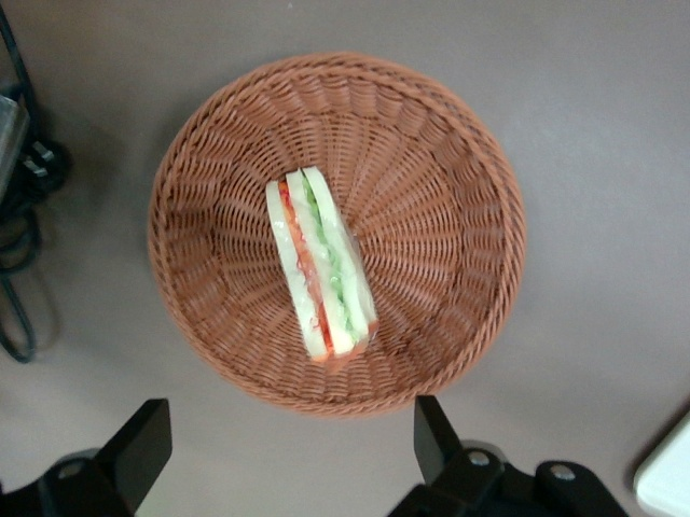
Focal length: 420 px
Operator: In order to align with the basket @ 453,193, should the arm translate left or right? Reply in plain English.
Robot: Going by the photo, right.
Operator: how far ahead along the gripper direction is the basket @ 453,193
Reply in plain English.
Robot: 7.9 in from the fingertips.
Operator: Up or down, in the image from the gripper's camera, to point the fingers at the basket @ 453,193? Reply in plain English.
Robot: In the picture, up.
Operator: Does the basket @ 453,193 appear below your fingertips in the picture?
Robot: No.
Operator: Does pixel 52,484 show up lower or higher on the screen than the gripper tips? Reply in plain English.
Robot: In the camera image, pixel 52,484 appears lower than the gripper tips.
